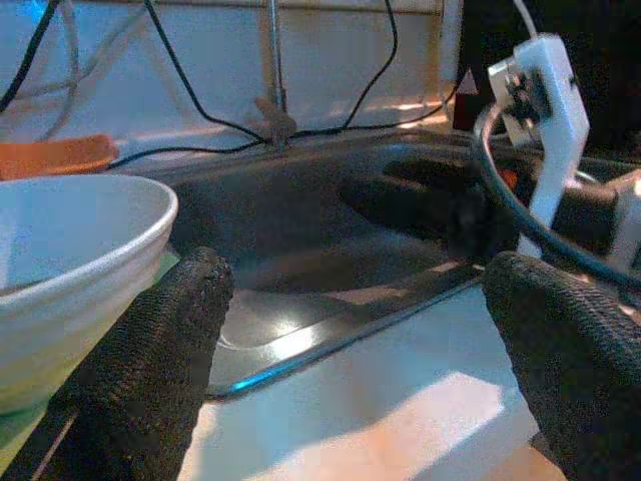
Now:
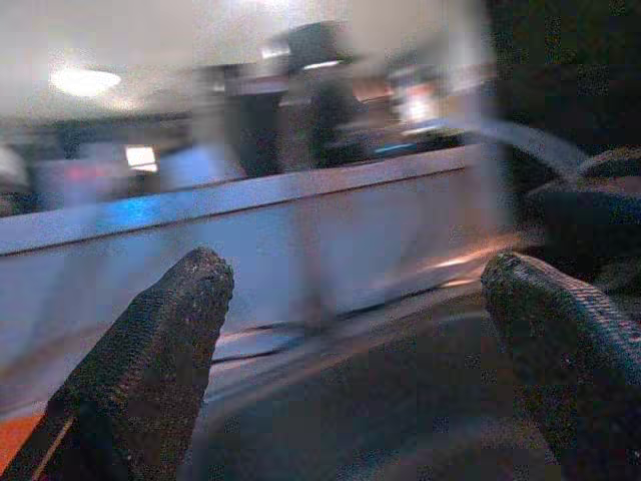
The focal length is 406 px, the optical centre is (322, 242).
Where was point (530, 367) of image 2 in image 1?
on the gripper
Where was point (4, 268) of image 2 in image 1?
out of view
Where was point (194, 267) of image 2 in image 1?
on the gripper
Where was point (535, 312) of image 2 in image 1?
on the gripper
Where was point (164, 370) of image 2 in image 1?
on the gripper
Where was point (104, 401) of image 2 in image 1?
on the gripper
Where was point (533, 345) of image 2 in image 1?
on the gripper
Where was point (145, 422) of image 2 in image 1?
on the gripper
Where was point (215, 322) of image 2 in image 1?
on the gripper
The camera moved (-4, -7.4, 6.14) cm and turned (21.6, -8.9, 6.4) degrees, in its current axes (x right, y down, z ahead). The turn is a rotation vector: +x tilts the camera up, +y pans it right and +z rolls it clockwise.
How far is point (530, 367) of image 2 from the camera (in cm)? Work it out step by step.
In image 1: it moves with the camera, so can't triangulate
Estimated depth ≈ 8.1 cm
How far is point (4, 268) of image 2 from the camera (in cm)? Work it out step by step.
In image 1: out of view, so can't triangulate
Estimated depth ≈ 39.9 cm
